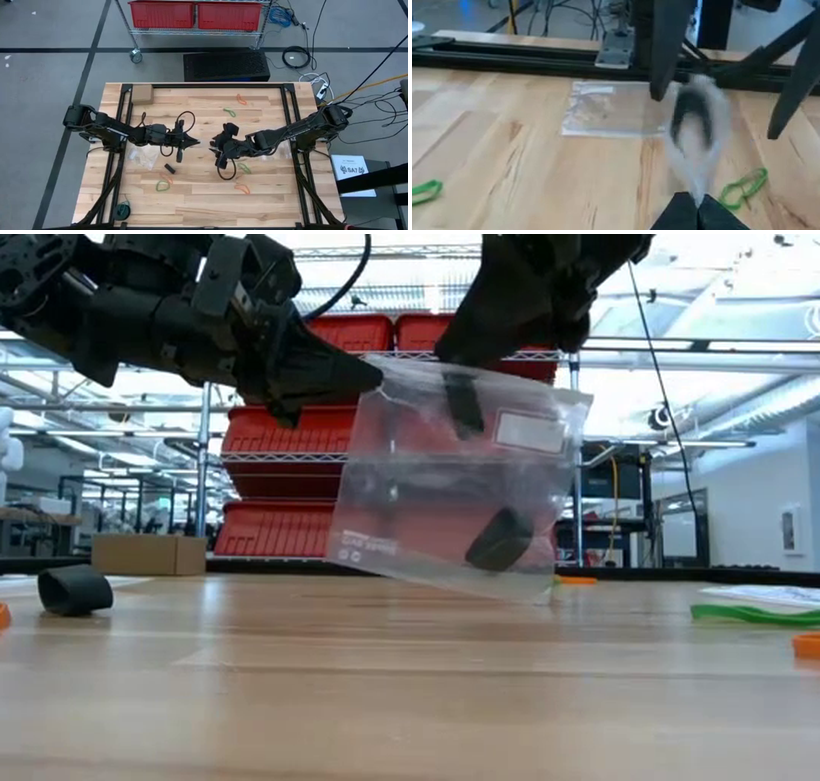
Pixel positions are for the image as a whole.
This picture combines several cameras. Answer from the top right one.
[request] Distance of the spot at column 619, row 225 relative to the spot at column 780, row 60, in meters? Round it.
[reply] 0.49 m
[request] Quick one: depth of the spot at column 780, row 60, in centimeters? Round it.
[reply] 66 cm
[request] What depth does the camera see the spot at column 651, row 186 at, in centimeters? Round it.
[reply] 36 cm
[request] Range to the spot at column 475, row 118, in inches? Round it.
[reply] 19 in
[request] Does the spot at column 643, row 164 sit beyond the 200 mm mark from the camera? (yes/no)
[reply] Yes
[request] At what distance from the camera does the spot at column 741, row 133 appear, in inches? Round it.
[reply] 18 in
